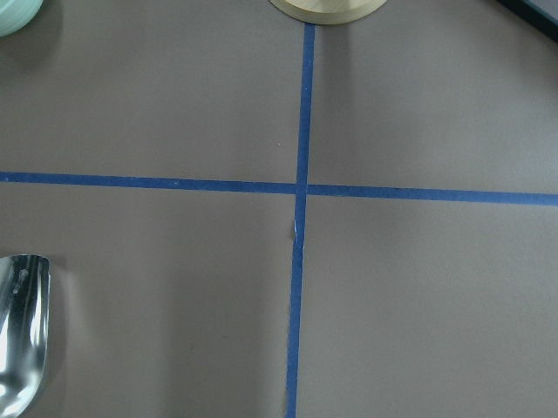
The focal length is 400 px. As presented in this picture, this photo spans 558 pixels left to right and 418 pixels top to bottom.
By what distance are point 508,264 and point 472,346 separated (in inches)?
3.20

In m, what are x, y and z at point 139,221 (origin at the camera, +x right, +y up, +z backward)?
(-0.135, -0.014, -0.387)

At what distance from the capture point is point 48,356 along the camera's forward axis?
1.264ft

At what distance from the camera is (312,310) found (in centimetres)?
37.3

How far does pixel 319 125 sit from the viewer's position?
38.3 centimetres

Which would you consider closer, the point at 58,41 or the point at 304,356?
the point at 304,356

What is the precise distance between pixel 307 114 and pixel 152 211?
17.5 cm

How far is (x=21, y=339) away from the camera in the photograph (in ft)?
1.196

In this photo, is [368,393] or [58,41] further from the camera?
[58,41]

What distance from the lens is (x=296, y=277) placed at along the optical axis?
375 mm

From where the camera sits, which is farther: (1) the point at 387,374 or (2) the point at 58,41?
(2) the point at 58,41

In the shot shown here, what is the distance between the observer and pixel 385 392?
0.365 m

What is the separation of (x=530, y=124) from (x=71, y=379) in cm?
49.3

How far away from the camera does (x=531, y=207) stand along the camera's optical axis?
368mm

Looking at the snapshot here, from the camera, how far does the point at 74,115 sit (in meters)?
0.397

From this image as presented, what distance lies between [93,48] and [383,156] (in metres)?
0.304

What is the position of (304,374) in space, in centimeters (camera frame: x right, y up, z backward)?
(2.3, -15.4, -37.0)

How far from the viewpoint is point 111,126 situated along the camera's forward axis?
0.394 meters

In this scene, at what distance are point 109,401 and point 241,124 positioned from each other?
0.290 meters

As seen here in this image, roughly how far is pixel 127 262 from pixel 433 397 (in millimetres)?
309

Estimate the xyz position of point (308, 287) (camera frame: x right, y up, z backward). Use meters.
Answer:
(0.027, -0.075, -0.374)
